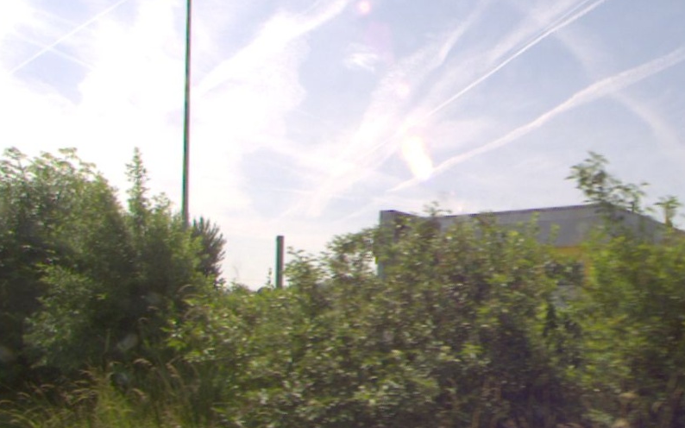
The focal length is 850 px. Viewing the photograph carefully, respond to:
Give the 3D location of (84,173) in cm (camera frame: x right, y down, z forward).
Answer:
(-292, -41, 1081)

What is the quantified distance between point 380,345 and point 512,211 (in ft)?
55.1

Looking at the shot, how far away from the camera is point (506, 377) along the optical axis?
21.9 feet

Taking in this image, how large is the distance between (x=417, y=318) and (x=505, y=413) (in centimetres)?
137

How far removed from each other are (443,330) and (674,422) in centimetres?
204

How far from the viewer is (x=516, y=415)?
6688 mm

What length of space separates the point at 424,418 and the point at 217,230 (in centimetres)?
5383

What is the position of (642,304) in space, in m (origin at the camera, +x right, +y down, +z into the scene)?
(2.27, 0.64, 6.18)

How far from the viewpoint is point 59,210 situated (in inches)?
493

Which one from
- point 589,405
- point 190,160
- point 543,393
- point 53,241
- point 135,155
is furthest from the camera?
point 190,160

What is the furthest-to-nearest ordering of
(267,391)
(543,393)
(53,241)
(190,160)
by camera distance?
1. (190,160)
2. (53,241)
3. (267,391)
4. (543,393)

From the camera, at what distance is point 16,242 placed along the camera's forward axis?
11608 mm

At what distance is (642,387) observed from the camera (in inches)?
237

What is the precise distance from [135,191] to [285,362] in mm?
4731

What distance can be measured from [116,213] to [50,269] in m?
0.96

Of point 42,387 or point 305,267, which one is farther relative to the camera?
point 42,387

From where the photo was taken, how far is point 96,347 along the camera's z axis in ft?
32.6

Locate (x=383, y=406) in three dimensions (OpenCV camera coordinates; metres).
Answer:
(0.29, 1.32, 6.00)

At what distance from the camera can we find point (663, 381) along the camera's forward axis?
6024 millimetres

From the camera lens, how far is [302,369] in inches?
253

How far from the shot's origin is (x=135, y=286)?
10549 mm

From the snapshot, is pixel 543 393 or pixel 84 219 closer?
pixel 543 393

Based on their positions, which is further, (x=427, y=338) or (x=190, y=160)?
(x=190, y=160)
